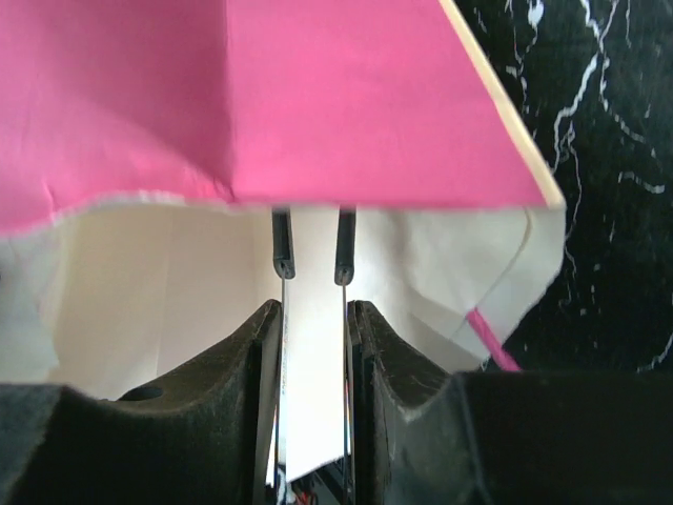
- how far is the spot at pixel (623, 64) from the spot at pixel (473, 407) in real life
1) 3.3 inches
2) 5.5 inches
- 2
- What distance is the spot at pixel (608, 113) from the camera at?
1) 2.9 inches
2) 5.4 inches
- 2
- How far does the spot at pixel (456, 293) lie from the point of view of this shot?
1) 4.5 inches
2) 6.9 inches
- 2
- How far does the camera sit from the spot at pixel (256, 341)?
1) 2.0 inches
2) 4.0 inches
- 2
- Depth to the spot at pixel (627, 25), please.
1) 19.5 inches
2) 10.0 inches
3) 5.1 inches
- 3
